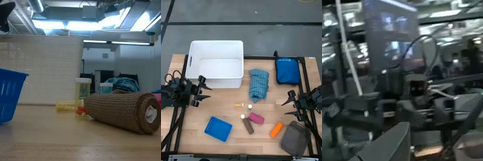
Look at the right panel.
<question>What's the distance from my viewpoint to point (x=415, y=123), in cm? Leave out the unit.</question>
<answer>63.6</answer>
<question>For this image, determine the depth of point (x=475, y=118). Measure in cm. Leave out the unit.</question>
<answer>68.5</answer>
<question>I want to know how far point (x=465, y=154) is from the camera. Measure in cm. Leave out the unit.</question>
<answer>63.1</answer>
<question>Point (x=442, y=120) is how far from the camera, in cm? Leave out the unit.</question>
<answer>65.5</answer>
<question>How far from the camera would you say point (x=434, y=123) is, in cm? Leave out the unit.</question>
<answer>65.3</answer>
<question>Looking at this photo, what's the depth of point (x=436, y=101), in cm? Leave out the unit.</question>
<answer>66.6</answer>
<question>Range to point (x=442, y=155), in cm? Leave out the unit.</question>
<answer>72.8</answer>
